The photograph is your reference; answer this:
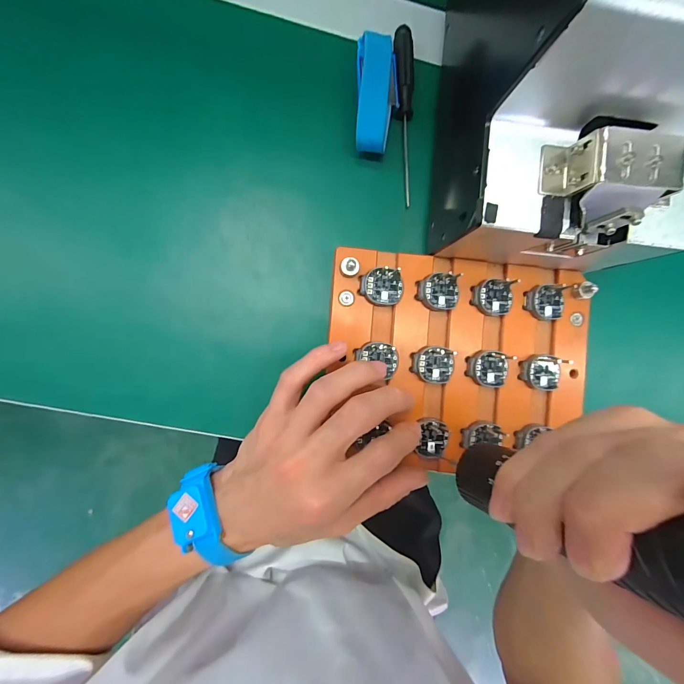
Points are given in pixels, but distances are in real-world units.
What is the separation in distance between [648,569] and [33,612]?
1.144ft

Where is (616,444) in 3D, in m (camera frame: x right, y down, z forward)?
(0.090, 0.034, 0.114)

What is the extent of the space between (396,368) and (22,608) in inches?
11.96

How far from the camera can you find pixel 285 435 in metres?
0.191

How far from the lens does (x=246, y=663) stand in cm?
22.5

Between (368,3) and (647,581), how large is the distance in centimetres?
36.3

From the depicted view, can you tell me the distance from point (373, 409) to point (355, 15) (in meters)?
0.287

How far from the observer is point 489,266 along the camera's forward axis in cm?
24.4

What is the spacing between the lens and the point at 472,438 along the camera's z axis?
0.236 meters

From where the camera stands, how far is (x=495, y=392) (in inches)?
9.67

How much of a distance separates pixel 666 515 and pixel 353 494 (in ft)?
0.410

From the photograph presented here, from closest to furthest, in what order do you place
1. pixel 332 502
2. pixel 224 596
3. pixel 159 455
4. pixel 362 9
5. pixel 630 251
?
pixel 332 502, pixel 630 251, pixel 362 9, pixel 224 596, pixel 159 455

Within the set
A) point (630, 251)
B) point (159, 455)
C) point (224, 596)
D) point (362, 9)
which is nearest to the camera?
point (630, 251)

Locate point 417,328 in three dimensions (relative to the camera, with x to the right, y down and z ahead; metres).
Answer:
(0.052, -0.009, 0.237)

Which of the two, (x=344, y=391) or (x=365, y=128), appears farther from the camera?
(x=365, y=128)

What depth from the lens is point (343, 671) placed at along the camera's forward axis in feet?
0.761

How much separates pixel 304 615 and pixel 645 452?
27.3 centimetres

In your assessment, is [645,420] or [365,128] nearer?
[645,420]

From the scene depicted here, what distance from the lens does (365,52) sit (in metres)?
0.220

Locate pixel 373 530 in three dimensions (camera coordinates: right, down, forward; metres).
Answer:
(0.037, 0.222, 0.409)

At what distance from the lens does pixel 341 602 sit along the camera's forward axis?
28.7 centimetres

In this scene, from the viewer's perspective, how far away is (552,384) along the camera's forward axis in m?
0.243

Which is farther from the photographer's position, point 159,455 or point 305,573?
point 159,455
